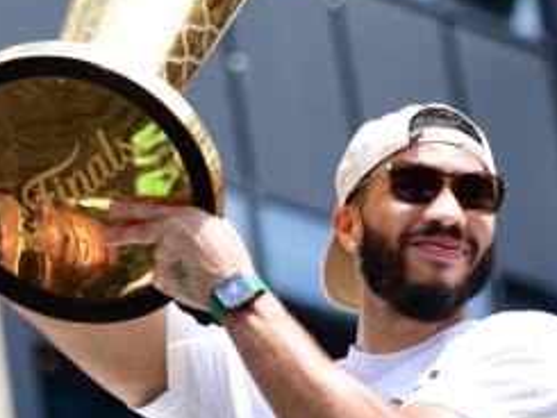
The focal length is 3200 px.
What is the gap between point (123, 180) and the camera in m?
4.22

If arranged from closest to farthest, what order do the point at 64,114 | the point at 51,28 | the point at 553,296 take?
the point at 64,114 → the point at 51,28 → the point at 553,296

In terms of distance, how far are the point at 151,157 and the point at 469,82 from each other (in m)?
13.3

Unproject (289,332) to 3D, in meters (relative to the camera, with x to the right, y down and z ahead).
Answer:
(0.02, 0.16, 4.23)

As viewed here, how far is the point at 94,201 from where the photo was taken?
13.9ft

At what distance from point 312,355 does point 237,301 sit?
12cm

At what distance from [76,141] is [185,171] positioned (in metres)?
0.15

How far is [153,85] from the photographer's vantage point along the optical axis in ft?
13.5

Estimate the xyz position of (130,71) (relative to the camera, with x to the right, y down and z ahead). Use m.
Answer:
(-0.19, -0.18, 4.10)

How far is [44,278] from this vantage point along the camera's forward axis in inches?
169

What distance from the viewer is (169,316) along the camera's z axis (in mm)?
4905

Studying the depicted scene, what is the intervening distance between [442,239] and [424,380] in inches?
8.6

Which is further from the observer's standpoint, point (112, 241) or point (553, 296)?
point (553, 296)

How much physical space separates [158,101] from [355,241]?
806 millimetres

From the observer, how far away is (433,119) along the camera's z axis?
474cm

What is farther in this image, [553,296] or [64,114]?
[553,296]

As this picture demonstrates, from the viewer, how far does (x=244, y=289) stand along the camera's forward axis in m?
4.22

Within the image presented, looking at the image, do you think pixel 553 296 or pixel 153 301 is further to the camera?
pixel 553 296

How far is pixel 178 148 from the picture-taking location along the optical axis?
4.16m

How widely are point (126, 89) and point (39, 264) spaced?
1.07 feet

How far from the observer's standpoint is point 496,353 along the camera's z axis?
454 cm

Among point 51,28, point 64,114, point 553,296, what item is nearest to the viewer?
point 64,114

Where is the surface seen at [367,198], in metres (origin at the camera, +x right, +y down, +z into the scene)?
(0.13, -0.02, 4.74)
